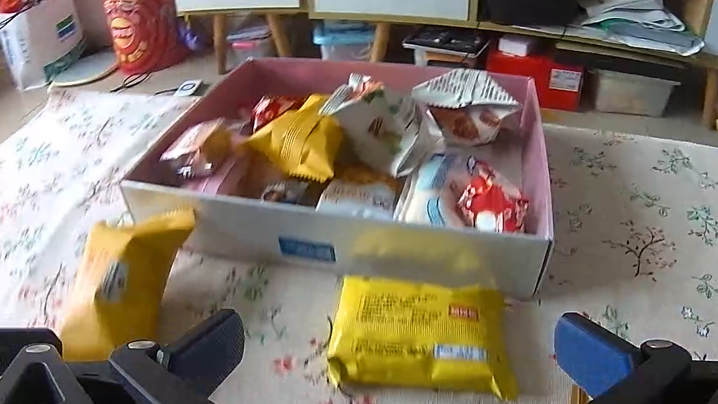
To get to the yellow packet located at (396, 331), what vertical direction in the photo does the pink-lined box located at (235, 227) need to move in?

down

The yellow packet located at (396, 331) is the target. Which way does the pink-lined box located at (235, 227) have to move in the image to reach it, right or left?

right

